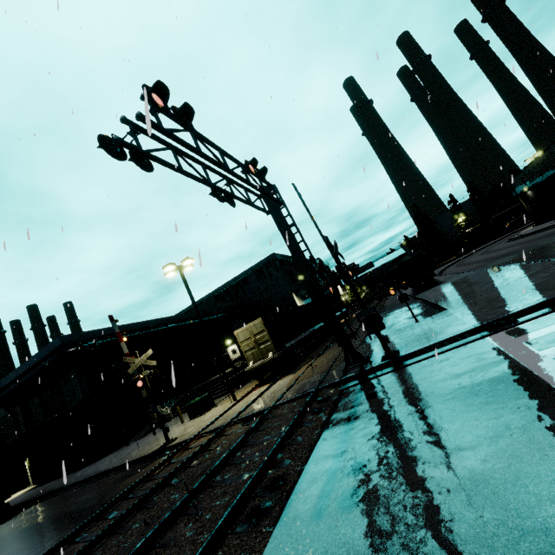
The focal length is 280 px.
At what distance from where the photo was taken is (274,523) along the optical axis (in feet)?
15.4

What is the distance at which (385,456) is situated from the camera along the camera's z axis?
501 cm

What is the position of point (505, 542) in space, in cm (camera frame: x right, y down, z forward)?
(224, 261, 273)

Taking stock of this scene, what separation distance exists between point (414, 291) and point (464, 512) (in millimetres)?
33385

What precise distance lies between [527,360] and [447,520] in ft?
14.3

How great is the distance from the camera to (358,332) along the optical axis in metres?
21.1

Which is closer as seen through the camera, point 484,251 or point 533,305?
point 533,305

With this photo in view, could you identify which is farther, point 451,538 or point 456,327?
point 456,327

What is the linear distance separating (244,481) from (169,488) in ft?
11.7

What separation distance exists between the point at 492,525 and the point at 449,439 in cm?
178

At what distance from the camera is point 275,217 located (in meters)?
12.8

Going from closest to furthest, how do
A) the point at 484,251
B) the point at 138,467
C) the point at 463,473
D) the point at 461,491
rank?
1. the point at 461,491
2. the point at 463,473
3. the point at 138,467
4. the point at 484,251

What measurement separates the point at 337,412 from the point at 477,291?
10960 mm

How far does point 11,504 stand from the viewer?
21.5 meters

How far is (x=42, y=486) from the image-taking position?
76.4 ft

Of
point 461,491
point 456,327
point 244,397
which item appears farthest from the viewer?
point 244,397

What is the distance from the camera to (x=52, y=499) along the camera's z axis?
16.9m

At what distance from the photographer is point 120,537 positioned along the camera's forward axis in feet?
22.5

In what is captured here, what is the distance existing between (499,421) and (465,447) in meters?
0.79

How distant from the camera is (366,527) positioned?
3.70m

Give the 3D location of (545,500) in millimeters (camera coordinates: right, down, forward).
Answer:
(2835, 2359, 2932)

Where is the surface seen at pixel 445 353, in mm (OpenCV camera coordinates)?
(5244, 2371, 8672)

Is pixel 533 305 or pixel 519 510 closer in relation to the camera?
pixel 519 510
